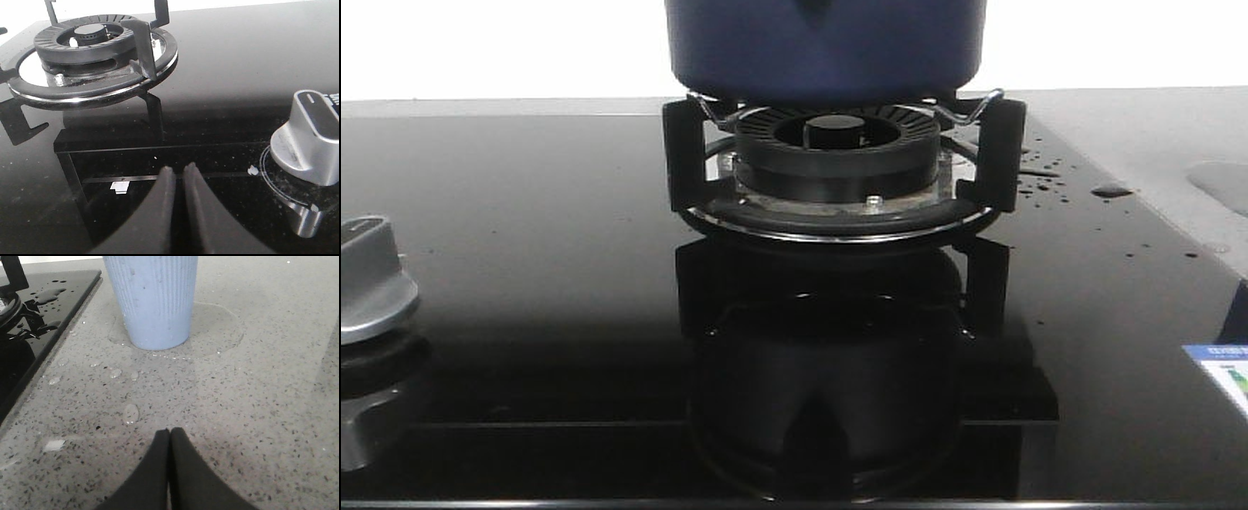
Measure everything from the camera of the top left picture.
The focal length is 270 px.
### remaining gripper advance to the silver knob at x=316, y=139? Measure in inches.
Roughly 0.8 inches ahead of the tips.

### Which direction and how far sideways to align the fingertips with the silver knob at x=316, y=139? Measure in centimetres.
6.6 centimetres right, approximately.

